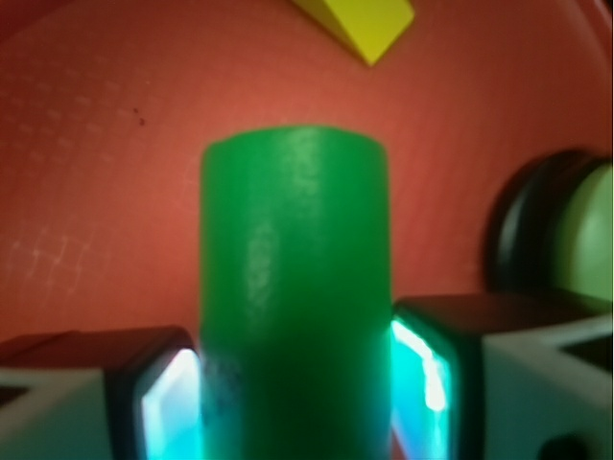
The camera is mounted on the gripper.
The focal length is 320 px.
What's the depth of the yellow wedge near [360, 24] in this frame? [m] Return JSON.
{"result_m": 0.103}
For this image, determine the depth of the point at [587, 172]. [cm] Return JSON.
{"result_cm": 9.0}
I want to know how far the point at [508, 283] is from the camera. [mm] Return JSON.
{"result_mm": 103}
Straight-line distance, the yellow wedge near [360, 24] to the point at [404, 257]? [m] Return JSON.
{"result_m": 0.081}
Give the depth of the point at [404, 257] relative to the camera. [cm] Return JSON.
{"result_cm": 11.1}
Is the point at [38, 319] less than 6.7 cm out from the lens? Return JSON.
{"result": false}
